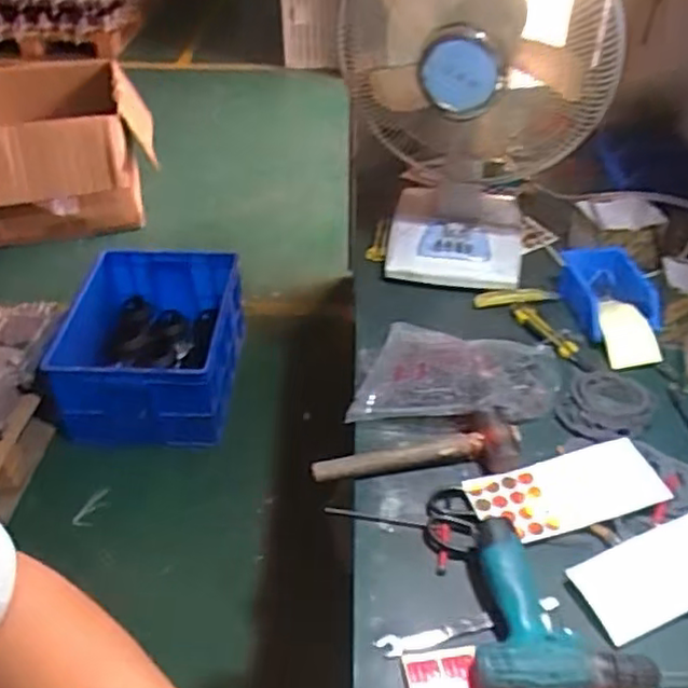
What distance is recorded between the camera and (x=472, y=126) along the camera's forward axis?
1.115 meters

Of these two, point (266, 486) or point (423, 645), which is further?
point (266, 486)

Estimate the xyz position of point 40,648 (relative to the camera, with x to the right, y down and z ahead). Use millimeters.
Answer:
(-148, 149, 351)

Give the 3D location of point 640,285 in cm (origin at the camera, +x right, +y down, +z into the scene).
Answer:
(50.9, -10.1, 122.1)

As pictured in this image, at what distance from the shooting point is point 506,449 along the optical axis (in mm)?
936

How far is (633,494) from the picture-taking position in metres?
0.900

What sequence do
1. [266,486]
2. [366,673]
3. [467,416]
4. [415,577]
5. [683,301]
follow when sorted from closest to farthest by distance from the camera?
[366,673], [415,577], [467,416], [683,301], [266,486]

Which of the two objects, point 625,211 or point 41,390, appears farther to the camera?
point 41,390

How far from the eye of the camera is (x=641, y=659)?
721mm

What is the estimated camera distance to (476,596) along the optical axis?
2.678 ft

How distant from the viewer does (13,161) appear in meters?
2.464

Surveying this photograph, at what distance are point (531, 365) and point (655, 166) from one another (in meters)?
0.805

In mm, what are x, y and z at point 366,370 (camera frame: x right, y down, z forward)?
(35, 42, 1121)

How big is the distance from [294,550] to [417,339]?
762 mm

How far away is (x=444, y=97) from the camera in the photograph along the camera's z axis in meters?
1.056

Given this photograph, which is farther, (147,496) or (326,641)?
(147,496)

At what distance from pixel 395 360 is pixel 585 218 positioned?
0.515 m

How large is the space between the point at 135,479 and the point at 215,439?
22.6cm

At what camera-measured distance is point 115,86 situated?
2.702m

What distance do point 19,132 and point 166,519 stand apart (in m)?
1.494

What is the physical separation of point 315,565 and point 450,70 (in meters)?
1.093

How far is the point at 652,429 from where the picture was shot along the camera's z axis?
1.014m

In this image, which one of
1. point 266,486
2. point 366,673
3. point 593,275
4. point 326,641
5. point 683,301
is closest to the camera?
point 366,673
